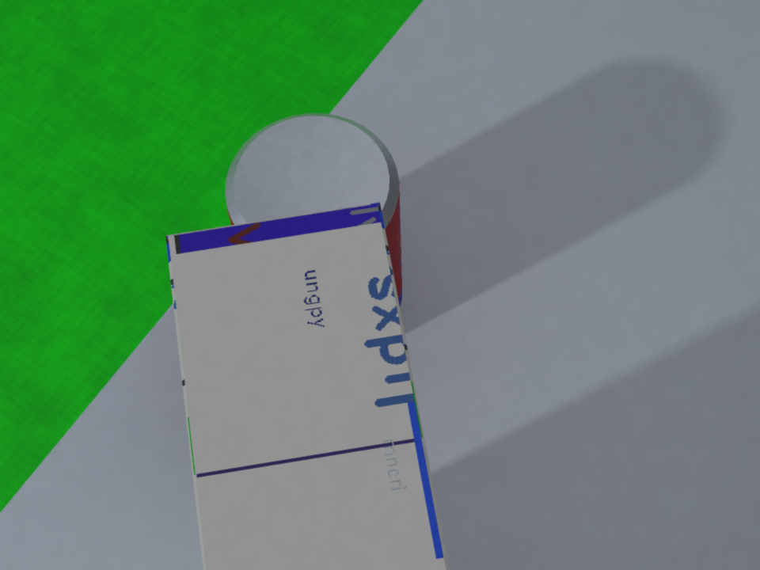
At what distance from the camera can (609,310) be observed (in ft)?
2.371

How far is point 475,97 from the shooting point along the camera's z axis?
0.779 m

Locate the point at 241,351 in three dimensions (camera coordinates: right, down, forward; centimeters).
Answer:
(-3.6, 1.7, 38.5)

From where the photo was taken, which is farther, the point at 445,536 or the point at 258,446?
the point at 445,536

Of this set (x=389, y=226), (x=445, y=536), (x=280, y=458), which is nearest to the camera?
(x=280, y=458)

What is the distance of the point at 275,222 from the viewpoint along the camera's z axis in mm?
402

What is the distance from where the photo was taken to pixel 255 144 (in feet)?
2.102

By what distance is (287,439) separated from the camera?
1.227ft

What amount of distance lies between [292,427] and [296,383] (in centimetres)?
1.2

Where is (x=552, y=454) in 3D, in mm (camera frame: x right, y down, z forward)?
(80, 78, 691)

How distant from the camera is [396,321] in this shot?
388mm

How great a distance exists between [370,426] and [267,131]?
29.1cm

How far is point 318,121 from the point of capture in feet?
2.116

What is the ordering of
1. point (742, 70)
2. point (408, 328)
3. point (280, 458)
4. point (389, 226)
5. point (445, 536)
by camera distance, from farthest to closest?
point (742, 70) → point (408, 328) → point (445, 536) → point (389, 226) → point (280, 458)

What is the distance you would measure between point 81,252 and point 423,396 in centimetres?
90.3

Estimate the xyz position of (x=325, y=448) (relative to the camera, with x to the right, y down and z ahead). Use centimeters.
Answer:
(-1.4, 4.1, 37.3)

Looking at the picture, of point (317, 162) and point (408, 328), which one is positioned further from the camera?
point (408, 328)

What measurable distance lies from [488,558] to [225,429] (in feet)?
1.045

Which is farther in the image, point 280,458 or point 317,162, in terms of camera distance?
point 317,162

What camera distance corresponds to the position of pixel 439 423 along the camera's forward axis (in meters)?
0.699

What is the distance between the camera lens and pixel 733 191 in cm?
75.0

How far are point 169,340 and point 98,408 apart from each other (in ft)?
0.155

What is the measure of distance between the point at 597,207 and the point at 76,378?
2.782ft
